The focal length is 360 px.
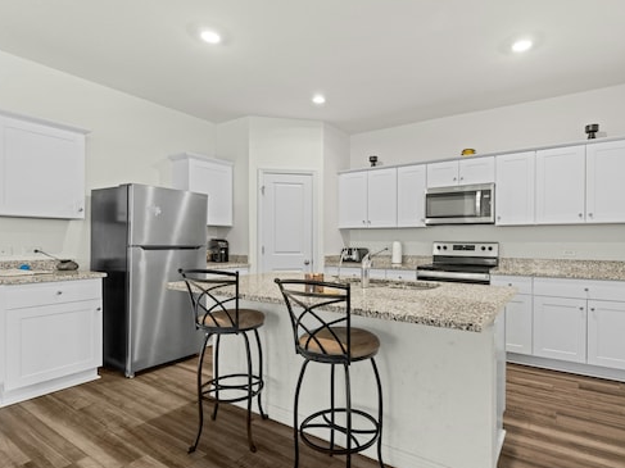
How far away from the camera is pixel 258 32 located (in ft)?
9.35

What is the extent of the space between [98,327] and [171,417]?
1256 millimetres

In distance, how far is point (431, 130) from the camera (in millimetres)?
4587

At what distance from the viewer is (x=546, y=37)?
2.63 meters

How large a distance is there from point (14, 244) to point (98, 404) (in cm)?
162

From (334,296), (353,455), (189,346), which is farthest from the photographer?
(189,346)

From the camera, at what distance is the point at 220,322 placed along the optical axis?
2.14 meters

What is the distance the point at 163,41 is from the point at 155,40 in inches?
2.1

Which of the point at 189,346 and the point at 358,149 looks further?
the point at 358,149

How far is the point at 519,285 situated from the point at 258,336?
2565mm

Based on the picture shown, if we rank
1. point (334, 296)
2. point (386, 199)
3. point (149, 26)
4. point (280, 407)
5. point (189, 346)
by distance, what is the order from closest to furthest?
point (334, 296)
point (280, 407)
point (149, 26)
point (189, 346)
point (386, 199)

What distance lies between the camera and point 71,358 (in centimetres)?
313

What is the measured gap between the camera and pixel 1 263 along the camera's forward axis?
3292 mm

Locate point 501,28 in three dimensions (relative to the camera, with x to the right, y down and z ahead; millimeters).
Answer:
(1382, -1493, 2562)

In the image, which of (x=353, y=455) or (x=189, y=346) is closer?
(x=353, y=455)

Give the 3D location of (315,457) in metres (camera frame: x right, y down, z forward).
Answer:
(0.02, 1.24, 1.97)

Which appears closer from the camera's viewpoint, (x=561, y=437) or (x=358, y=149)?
(x=561, y=437)

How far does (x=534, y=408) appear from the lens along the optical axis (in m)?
2.41

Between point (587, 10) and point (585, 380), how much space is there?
2904 mm

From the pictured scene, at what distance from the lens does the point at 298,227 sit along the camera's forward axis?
4760mm

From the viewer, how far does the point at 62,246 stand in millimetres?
3652

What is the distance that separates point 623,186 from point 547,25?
5.32ft

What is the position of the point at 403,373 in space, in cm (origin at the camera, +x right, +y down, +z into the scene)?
(48, 72, 180)
